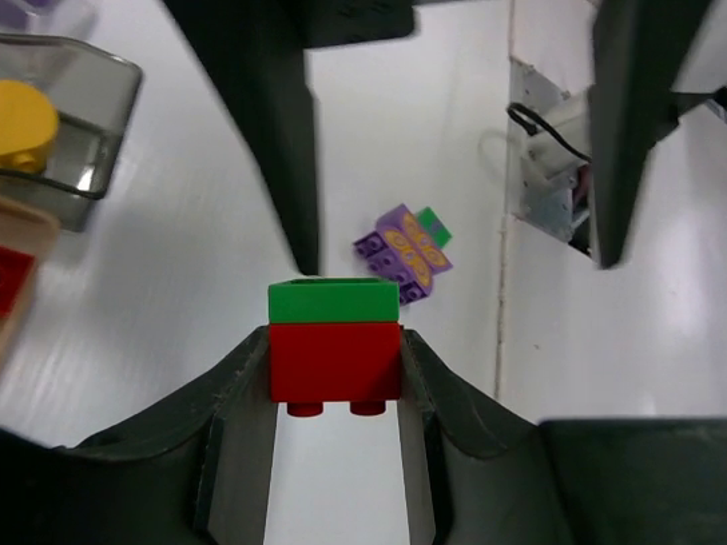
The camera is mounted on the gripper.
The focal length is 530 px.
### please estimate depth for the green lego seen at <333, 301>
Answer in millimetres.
The camera is 126mm from the green lego seen at <333, 301>.

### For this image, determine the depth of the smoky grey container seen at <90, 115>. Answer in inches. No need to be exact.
Its depth is about 12in.

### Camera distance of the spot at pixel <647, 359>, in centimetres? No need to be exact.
About 56cm.

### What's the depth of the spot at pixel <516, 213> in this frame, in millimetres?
509mm or so.

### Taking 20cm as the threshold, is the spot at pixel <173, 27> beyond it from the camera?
yep

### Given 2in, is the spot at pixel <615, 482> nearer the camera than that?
yep

